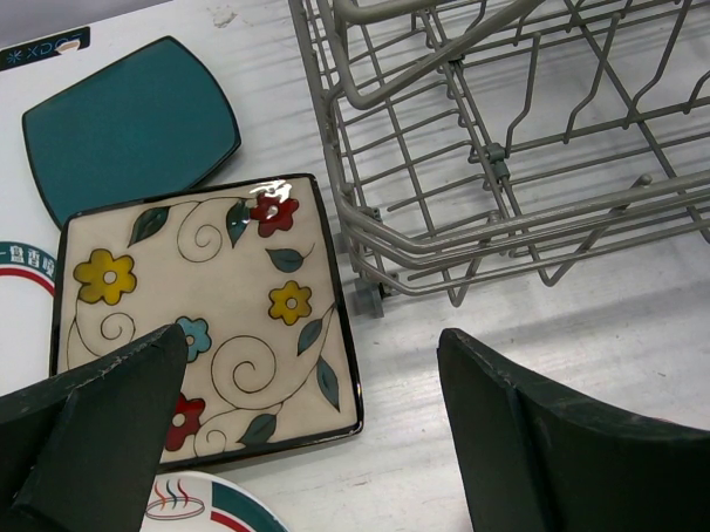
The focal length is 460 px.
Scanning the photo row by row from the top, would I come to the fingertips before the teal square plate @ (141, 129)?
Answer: No
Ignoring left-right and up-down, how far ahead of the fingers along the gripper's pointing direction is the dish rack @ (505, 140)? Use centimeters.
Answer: 25.0 cm
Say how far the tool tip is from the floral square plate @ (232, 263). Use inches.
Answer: 8.7 in
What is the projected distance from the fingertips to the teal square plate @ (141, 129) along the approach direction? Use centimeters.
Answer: 29.0 cm
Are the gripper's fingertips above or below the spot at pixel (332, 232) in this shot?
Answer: Below
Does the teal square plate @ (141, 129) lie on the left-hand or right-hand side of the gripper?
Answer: Left
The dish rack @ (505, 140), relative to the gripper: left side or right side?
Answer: Right
